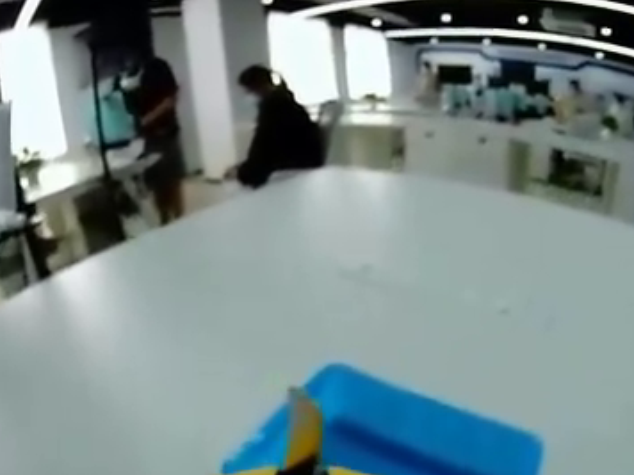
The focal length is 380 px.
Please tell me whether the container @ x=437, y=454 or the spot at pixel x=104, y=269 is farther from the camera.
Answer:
spot at pixel x=104, y=269
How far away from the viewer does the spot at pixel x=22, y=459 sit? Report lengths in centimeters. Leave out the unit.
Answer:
21.7
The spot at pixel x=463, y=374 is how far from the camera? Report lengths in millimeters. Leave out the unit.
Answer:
318
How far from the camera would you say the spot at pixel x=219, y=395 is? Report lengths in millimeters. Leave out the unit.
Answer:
312
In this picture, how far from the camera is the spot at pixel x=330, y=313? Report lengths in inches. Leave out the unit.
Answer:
16.8
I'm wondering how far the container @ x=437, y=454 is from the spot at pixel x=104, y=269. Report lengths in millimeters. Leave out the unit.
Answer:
593
